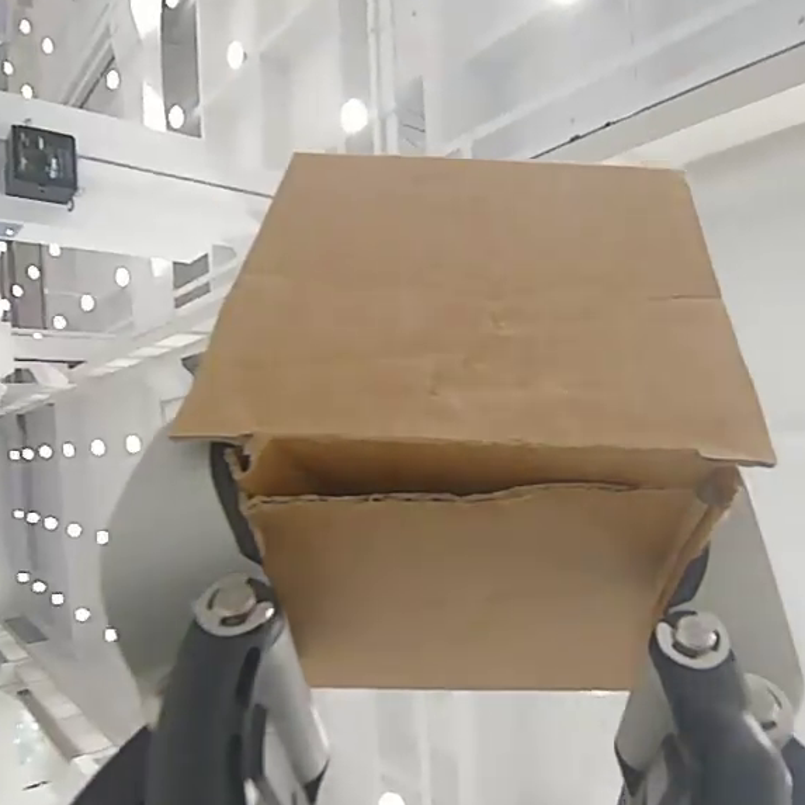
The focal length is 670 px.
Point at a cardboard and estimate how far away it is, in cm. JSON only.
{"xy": [481, 387], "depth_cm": 10.0}
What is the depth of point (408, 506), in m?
0.103
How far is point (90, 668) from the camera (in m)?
7.084
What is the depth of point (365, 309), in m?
0.110
